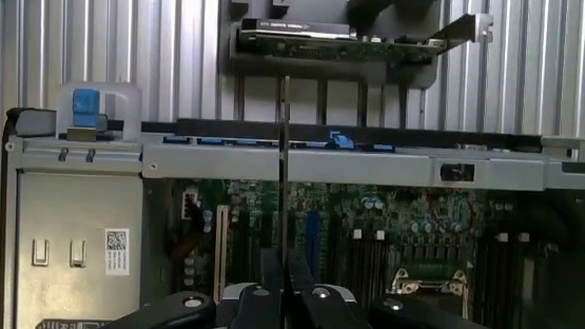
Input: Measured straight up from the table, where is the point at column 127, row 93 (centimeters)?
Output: 13 cm
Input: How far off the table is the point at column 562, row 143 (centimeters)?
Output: 8 cm
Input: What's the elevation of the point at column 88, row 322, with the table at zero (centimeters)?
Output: 16 cm
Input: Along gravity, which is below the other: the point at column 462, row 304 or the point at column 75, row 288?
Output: The point at column 462, row 304
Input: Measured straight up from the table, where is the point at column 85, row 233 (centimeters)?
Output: 16 cm
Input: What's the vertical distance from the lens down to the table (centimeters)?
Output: 39 cm
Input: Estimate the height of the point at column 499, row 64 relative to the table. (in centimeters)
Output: 0 cm
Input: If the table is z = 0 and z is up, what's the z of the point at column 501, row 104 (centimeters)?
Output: 0 cm
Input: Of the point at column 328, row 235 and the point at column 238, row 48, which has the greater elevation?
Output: The point at column 238, row 48
